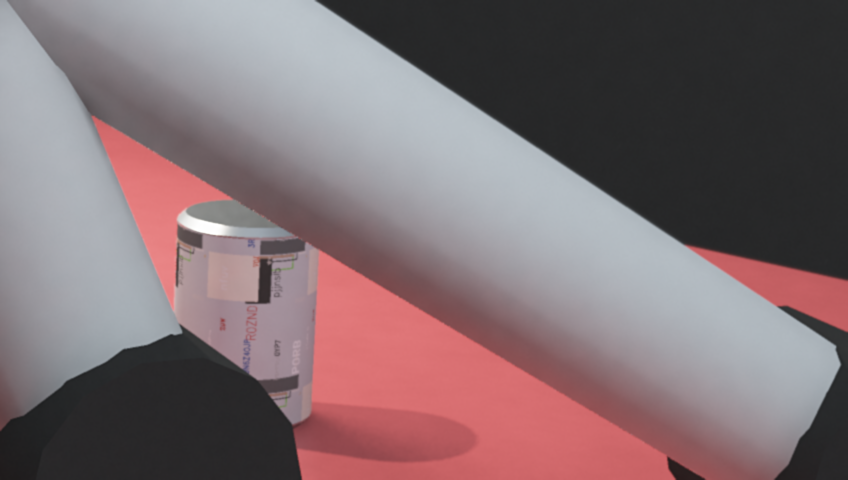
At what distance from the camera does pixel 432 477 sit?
45.78 inches

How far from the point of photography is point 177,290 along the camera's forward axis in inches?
47.63

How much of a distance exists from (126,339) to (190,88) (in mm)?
84

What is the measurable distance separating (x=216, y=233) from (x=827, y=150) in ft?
10.190

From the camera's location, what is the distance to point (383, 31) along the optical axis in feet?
14.768

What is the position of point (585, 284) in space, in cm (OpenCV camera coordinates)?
(5.8, 1.6, 83.7)

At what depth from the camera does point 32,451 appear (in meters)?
0.746

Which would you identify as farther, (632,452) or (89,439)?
(632,452)

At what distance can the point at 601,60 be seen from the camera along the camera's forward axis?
14.185 ft

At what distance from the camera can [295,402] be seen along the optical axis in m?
1.214

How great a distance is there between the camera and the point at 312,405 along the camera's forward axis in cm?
126.6

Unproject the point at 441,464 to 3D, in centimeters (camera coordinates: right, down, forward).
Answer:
(0.9, 11.3, 118.3)

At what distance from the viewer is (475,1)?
440.9 cm

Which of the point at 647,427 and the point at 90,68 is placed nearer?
the point at 90,68

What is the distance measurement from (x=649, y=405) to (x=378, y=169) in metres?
0.156

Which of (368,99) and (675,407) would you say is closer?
(368,99)
